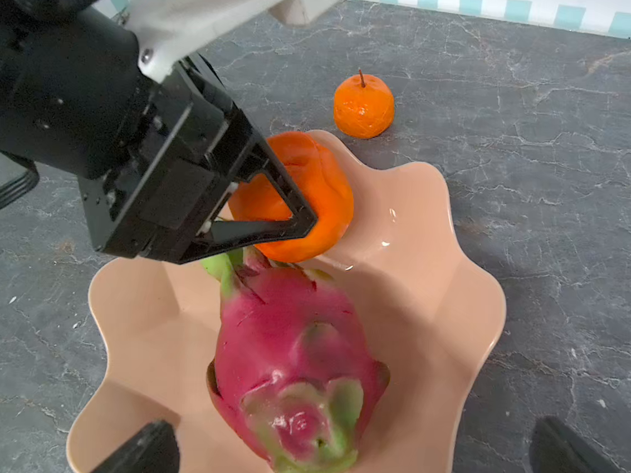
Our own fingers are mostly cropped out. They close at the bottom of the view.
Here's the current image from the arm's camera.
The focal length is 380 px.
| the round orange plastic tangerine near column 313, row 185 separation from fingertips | 142 millimeters. |
